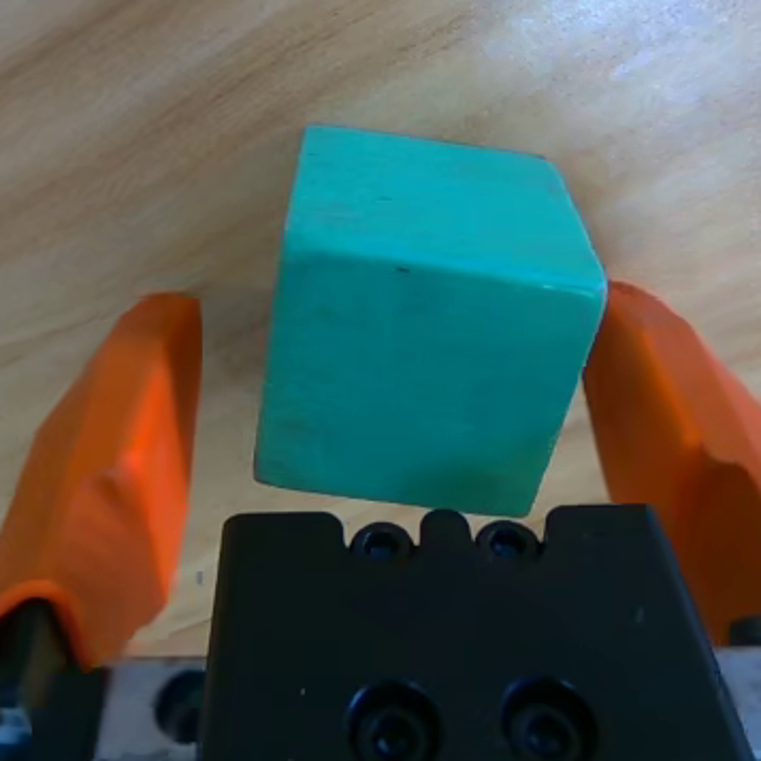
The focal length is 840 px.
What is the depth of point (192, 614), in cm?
19.3
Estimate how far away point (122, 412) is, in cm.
10.4
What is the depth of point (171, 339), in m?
0.123
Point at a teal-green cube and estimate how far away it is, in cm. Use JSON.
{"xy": [440, 295], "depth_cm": 10.2}
